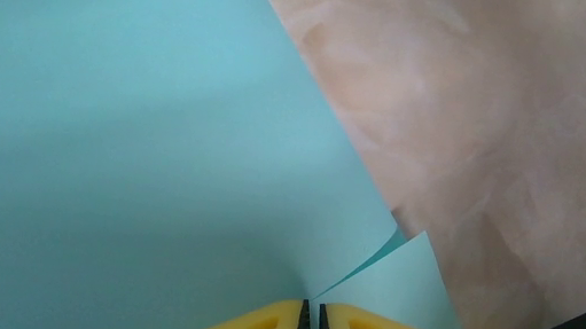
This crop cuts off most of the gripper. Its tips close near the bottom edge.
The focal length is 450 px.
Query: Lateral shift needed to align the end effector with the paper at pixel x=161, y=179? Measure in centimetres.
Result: Left 3.0 centimeters
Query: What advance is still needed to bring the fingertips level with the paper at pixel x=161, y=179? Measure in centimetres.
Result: About 0.8 centimeters
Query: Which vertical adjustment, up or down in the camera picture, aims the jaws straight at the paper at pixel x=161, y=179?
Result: Up
